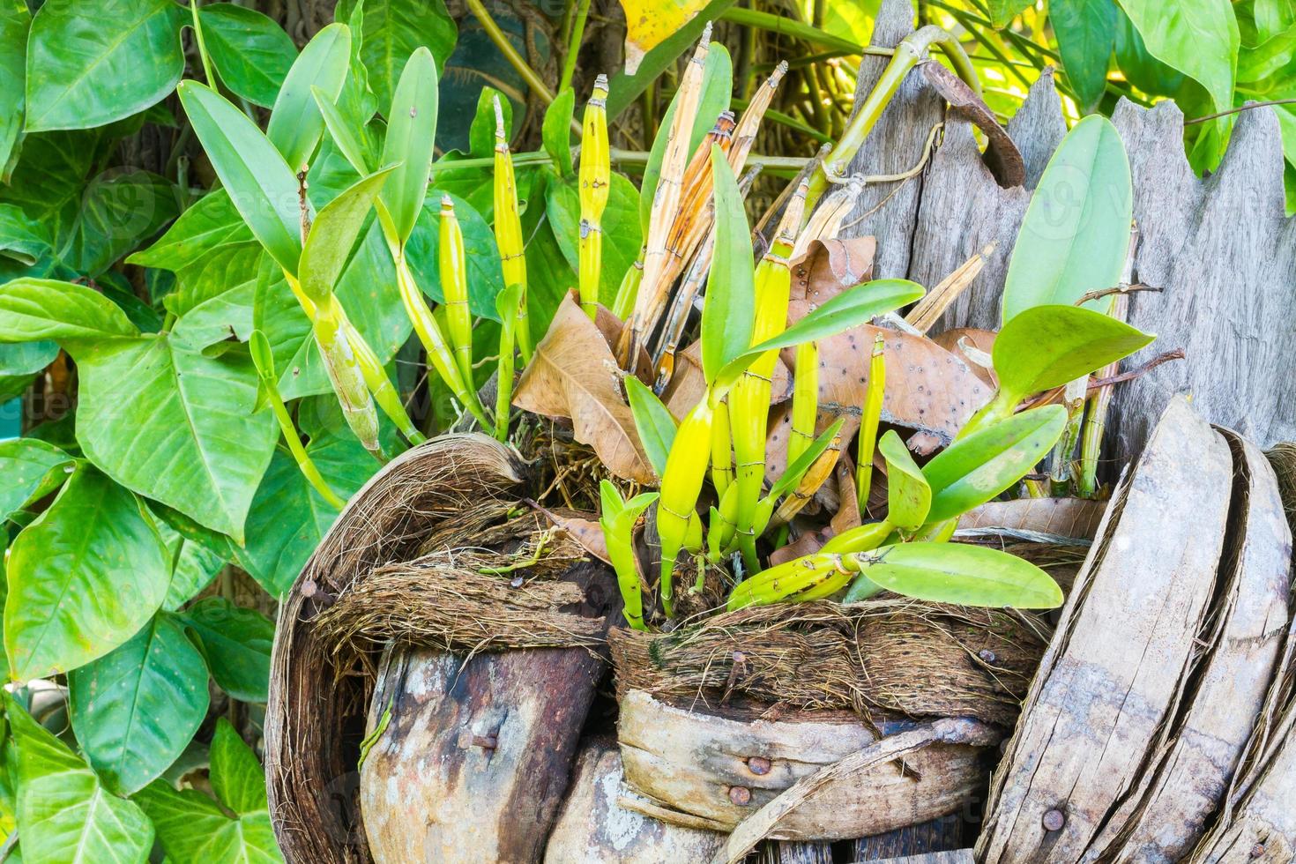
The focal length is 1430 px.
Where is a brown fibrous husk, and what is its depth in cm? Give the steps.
Position in the image: (845, 657)
Opposite edges: (612, 657), (1036, 661)
Size in the image = sqrt((1036 - 612)^2 + (661 - 657)^2) = 424 px
Actual size ≈ 21.7 cm
Distance = focal length * actual size / size in the image = 1430 * 21.7 / 424 = 73.2 cm
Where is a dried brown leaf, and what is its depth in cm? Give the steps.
Position in the image: (584, 390)
Opposite edges: (551, 324), (636, 482)
Size in the image = sqrt((636 - 551)^2 + (482 - 324)^2) = 179 px
Actual size ≈ 10.4 cm
Distance = focal length * actual size / size in the image = 1430 * 10.4 / 179 = 83.1 cm
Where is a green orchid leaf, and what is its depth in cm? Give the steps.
Position in the image: (727, 276)
Opposite edges: (711, 383), (722, 152)
Size in the image = sqrt((722 - 711)^2 + (383 - 152)^2) = 231 px
Actual size ≈ 11.0 cm
Distance = focal length * actual size / size in the image = 1430 * 11.0 / 231 = 68.1 cm
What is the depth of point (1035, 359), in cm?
68.8
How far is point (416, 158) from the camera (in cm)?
82.7
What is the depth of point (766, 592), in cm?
74.2
